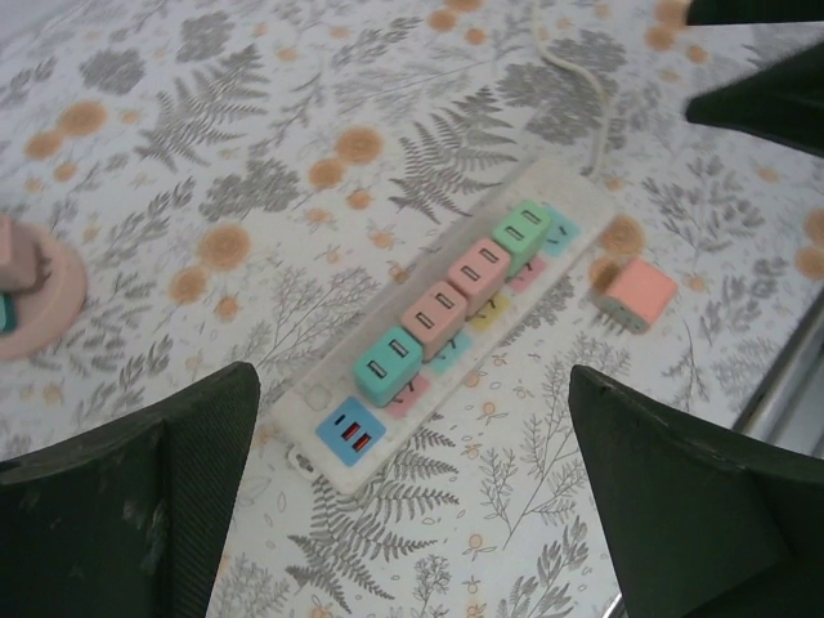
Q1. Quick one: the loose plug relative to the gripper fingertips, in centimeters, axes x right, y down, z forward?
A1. (16.6, -3.0, 22.2)

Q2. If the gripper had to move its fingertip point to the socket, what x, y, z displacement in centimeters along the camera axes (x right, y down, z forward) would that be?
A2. (12.7, -10.8, 24.7)

